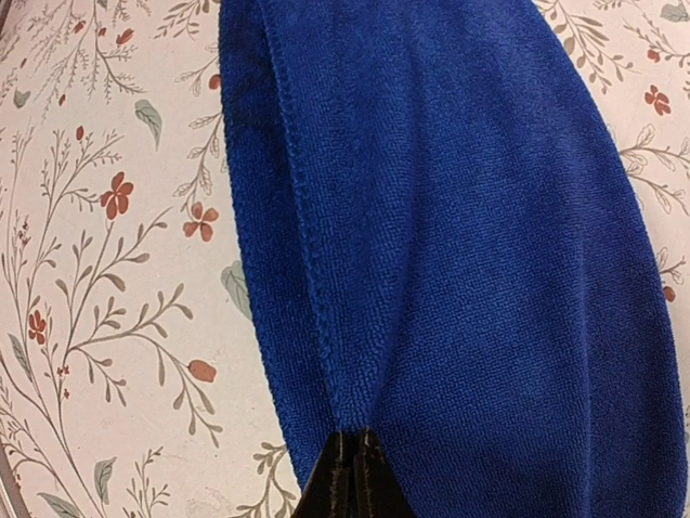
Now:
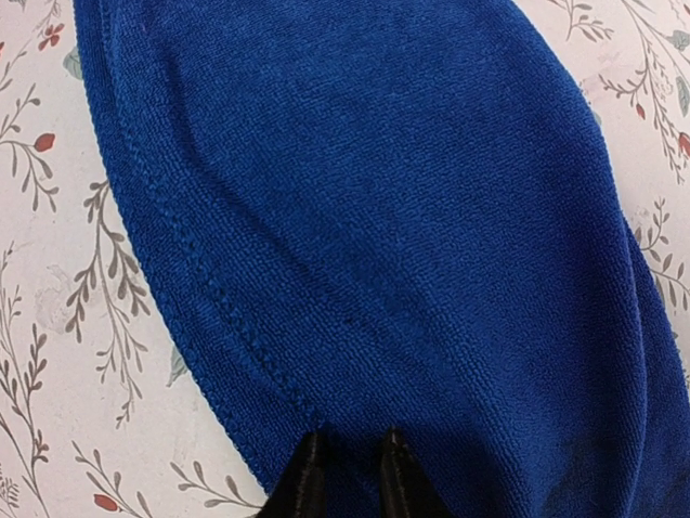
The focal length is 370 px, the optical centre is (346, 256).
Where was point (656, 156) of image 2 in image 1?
out of view
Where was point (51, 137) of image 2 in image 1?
[211, 369]
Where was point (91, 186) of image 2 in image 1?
[263, 445]
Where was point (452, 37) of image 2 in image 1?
[613, 381]
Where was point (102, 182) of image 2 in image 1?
[276, 446]
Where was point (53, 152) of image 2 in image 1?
[214, 388]
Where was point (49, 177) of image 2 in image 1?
[210, 412]
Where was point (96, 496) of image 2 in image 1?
out of view
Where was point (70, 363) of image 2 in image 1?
out of view
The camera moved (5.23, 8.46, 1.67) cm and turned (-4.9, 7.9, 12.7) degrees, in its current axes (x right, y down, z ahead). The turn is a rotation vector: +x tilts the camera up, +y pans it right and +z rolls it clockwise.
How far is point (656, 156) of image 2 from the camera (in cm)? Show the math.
Same point in image 1: out of view, so can't triangulate
Depth by eye ~ 10.4 cm
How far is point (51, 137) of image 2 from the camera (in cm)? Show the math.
Same point in image 1: (211, 369)
Lens distortion: too large to triangulate
Depth by eye ~ 10.0 cm
